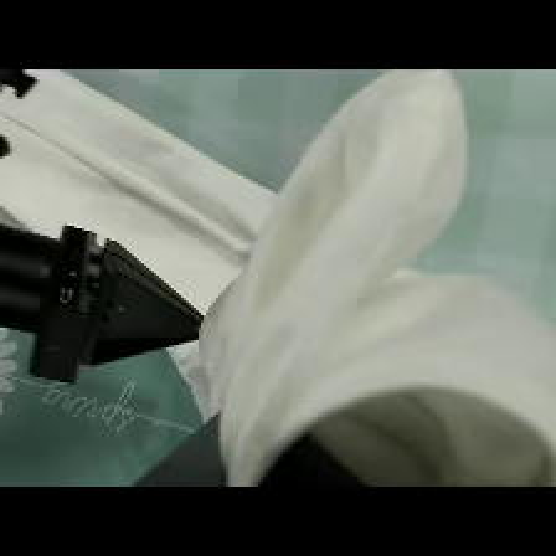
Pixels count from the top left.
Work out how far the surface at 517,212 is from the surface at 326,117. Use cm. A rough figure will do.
The distance is about 15 cm.

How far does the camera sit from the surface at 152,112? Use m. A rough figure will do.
It's 0.49 m away.

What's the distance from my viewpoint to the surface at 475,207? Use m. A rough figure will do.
About 0.38 m from the camera.

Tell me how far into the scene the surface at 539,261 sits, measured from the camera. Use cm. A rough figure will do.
The camera is 37 cm from the surface at 539,261.

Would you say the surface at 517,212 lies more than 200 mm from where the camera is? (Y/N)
Y

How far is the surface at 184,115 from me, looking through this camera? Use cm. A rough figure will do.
Close to 47 cm.

